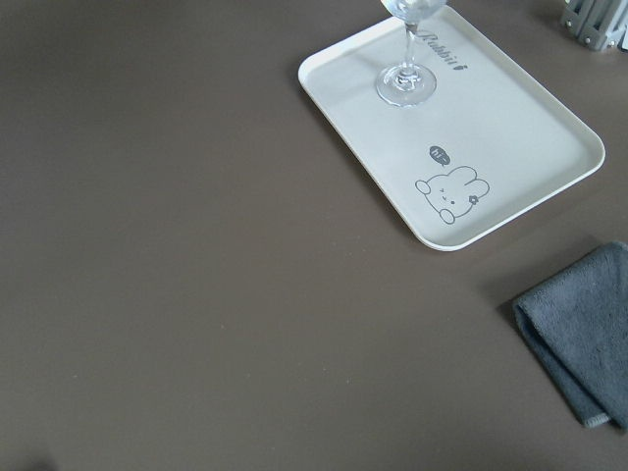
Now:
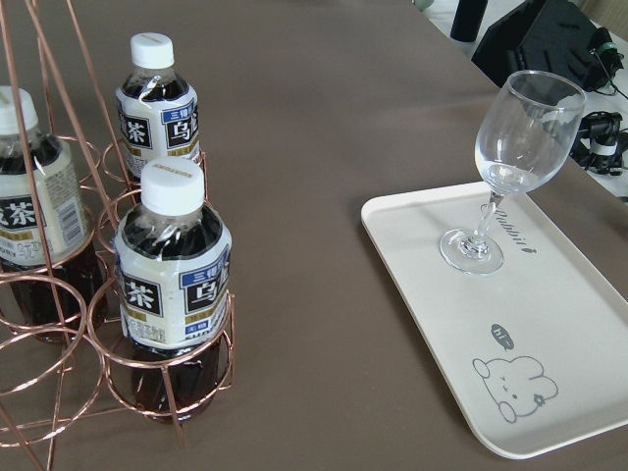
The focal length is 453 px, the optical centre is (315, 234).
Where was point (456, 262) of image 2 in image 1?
[394, 99]
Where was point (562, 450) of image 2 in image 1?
[493, 234]
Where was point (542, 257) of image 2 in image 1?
[472, 71]
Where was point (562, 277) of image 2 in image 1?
[492, 85]
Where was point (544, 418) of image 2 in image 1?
[477, 213]
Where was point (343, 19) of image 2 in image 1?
out of view
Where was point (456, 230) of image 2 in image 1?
[389, 66]
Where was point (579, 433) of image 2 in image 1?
[507, 217]
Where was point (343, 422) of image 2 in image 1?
[316, 259]
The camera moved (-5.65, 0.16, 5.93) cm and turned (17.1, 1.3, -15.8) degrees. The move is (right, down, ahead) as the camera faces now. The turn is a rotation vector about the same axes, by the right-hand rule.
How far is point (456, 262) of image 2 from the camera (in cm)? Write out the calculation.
Same point in image 1: (394, 99)
Lens distortion: small
Without the rotation = (394, 99) rotated by (-17.1, -1.3, 15.8) degrees = (395, 260)
Parallax in x = 395 − 456 = -61 px
Pixels from centre = 395 − 315 = 80 px
Depth = (focal length × move right − pixels from centre × move ahead) ÷ parallax = (453 × (-5.65) − 80 × 5.93) ÷ (-61) = (-2559.45 − 474.4) ÷ (-61) = -3033.85 ÷ (-61) = 49.7 cm
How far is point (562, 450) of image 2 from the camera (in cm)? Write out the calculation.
Same point in image 1: (493, 234)
Lens distortion: small
Without the rotation = (493, 234) rotated by (-17.1, -1.3, 15.8) degrees = (466, 422)
Parallax in x = 466 − 562 = -96 px
Pixels from centre = 466 − 315 = 151 px
Depth = (focal length × move right − pixels from centre × move ahead) ÷ parallax = (453 × (-5.65) − 151 × 5.93) ÷ (-96) = (-2559.45 − 895.43) ÷ (-96) = -3454.88 ÷ (-96) = 36.0 cm
